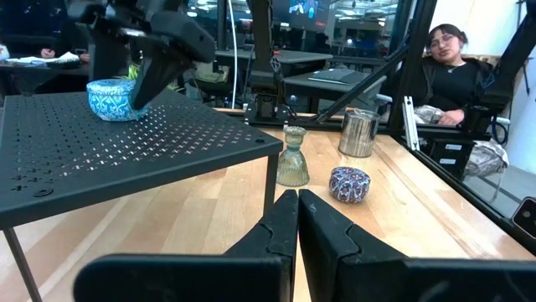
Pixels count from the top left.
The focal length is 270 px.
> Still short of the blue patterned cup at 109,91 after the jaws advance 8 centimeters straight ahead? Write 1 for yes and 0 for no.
1
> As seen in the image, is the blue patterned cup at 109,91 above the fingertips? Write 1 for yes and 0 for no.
1.
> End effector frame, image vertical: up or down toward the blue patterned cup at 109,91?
I'd say up.
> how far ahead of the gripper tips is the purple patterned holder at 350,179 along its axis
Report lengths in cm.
Approx. 28.1 centimeters.
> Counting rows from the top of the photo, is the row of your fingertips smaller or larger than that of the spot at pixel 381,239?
The row number is smaller for the fingertips.
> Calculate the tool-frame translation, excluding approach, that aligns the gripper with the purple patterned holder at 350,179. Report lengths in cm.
It's 11.2 centimeters to the right and 12.4 centimeters down in the gripper's frame.
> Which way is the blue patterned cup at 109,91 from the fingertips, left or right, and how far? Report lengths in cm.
I'd say 17.9 centimeters to the left.
